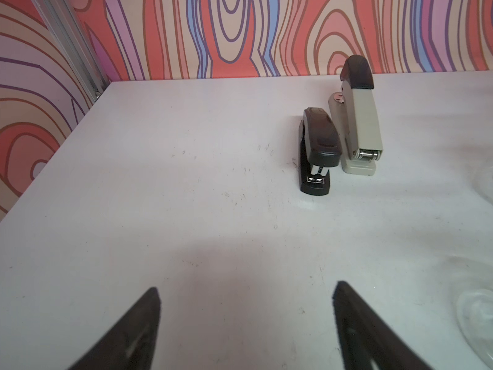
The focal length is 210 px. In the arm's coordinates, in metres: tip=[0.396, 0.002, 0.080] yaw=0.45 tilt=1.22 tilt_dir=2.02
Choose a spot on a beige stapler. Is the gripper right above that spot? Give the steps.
Beige stapler: at (358, 128)
Where the gripper would land: (239, 328)
Offset right in the picture ≈ 0.125 m
Offset up in the picture ≈ 0.157 m
Picture right, in the arm's axes = (cos(yaw), sin(yaw)) = (cos(0.45), sin(0.45)) = (0.900, 0.435)
Picture up, in the arm's axes = (-sin(yaw), cos(yaw)) = (-0.435, 0.900)
Move = offset right × picture right + offset up × picture up = 0.125 × (0.900, 0.435) + 0.157 × (-0.435, 0.900) = (0.044, 0.196) m
Target = tip + move = (0.396, 0.002) + (0.044, 0.196) = (0.440, 0.198) m
Distance to move = √(0.044² + 0.196²) = 0.201 m
Lined up (within 0.02 m)? 0.201 ≥ 0.02, so no
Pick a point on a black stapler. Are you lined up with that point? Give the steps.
Black stapler: at (319, 150)
Where the gripper would land: (239, 328)
Offset right in the picture ≈ 0.072 m
Offset up in the picture ≈ 0.116 m
Picture right, in the arm's axes = (cos(yaw), sin(yaw)) = (cos(0.45), sin(0.45)) = (0.900, 0.435)
Picture up, in the arm's axes = (-sin(yaw), cos(yaw)) = (-0.435, 0.900)
Move = offset right × picture right + offset up × picture up = 0.072 × (0.900, 0.435) + 0.116 × (-0.435, 0.900) = (0.014, 0.136) m
Target = tip + move = (0.396, 0.002) + (0.014, 0.136) = (0.410, 0.138) m
Distance to move = √(0.014² + 0.136²) = 0.137 m
Lined up (within 0.02 m)? 0.137 ≥ 0.02, so no
